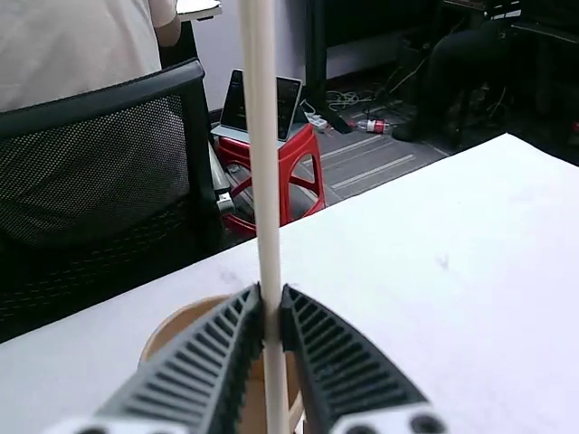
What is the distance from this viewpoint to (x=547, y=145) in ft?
5.327

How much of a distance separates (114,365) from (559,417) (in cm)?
37.1

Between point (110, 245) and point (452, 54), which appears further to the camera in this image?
point (452, 54)

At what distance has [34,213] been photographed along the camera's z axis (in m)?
0.544

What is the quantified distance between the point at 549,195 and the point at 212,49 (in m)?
1.626

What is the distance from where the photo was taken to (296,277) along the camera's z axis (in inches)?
17.14

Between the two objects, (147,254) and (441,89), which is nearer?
(147,254)

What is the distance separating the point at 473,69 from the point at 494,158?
1.246 m

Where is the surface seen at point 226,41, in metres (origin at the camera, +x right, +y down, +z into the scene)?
(-0.246, -0.770, 1.838)

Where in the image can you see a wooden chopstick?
(260, 136)

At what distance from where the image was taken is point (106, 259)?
64.3cm

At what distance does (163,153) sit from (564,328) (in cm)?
50.7

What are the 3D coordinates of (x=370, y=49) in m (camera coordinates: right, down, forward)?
(0.482, -0.898, 2.249)

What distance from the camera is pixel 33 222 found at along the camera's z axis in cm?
55.5

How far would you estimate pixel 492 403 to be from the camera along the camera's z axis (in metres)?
0.319

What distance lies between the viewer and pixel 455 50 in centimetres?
159.4

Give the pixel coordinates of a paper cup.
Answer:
(182, 325)

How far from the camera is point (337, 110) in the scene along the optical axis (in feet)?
6.801

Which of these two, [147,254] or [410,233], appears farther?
[147,254]
